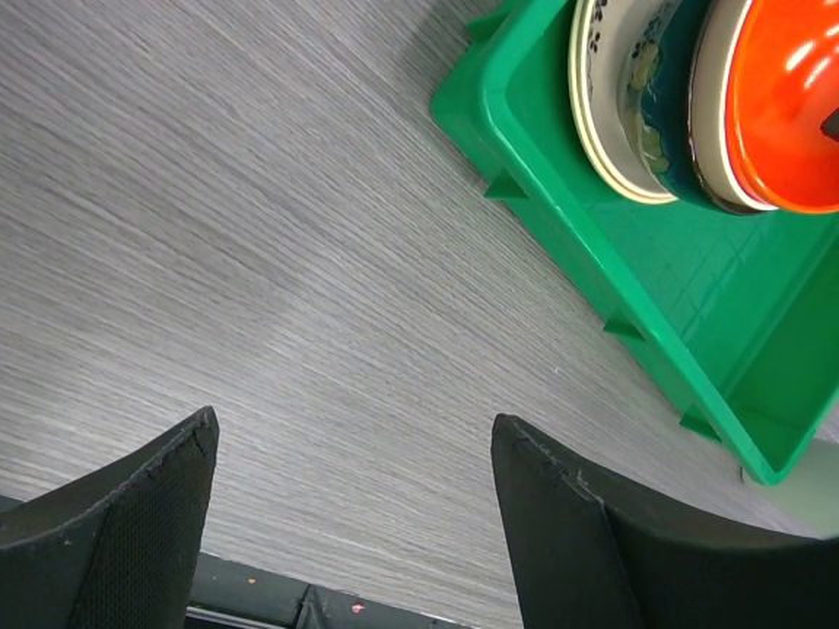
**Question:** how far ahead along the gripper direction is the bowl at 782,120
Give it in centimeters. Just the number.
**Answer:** 14.6

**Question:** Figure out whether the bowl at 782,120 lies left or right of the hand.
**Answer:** right

